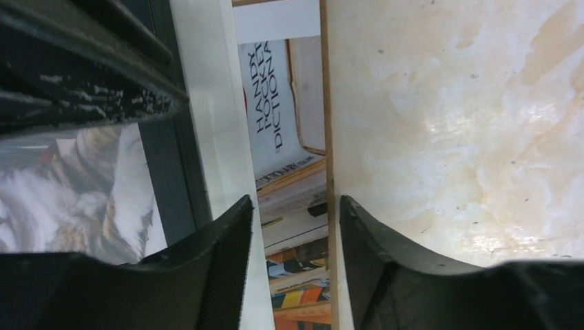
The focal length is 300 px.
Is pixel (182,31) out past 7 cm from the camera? yes
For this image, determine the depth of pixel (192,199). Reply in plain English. Pixel (192,199) is at a depth of 15.4 cm.
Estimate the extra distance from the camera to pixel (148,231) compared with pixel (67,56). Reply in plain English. Measured from the camera, pixel (148,231) sits behind pixel (67,56) by 11.9 cm.
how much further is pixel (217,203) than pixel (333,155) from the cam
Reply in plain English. The extra depth of pixel (217,203) over pixel (333,155) is 2.2 cm.
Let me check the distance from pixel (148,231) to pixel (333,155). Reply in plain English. The segment joining pixel (148,231) and pixel (333,155) has a length of 12.8 cm.
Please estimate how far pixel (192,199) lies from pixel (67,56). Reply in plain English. Between pixel (192,199) and pixel (67,56), the distance is 9.6 cm.
